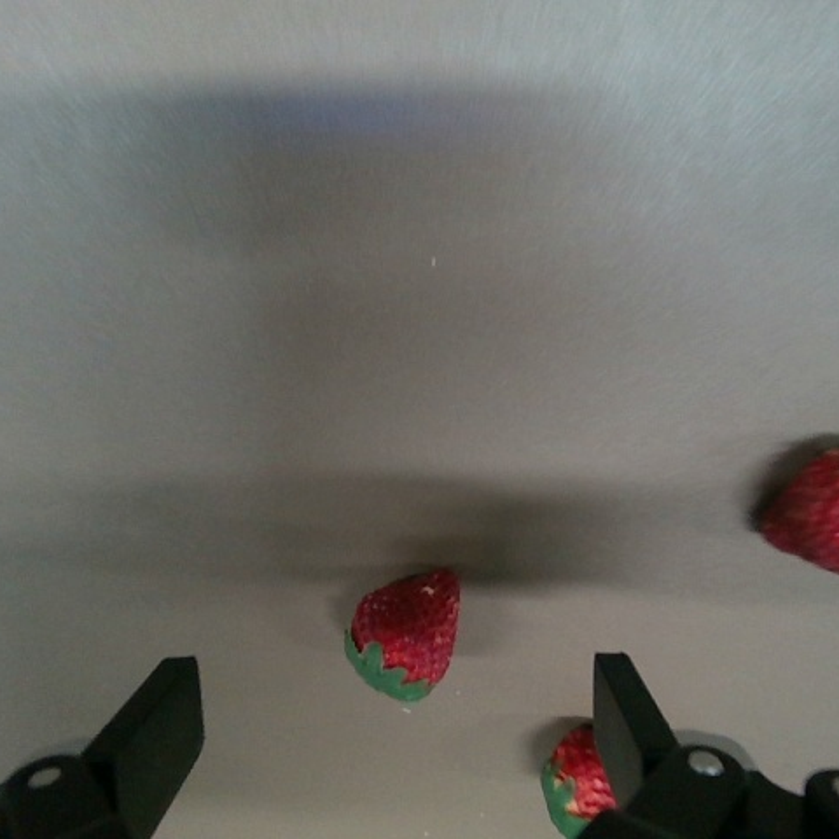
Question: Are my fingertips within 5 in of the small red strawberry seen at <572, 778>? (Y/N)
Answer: Y

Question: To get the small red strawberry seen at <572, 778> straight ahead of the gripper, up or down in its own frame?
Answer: down

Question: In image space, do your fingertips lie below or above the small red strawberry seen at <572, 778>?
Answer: above

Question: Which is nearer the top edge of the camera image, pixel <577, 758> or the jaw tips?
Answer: the jaw tips

